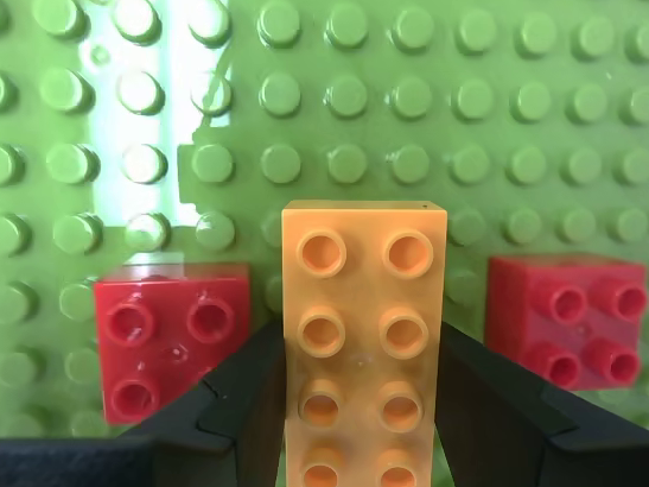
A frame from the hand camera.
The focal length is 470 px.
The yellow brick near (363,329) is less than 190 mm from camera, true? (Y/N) Y
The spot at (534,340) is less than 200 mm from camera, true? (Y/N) Y
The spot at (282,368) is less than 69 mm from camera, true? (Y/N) N
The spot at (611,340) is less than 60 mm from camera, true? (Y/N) N
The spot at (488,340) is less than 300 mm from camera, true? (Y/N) Y
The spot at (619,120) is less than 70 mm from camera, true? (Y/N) N
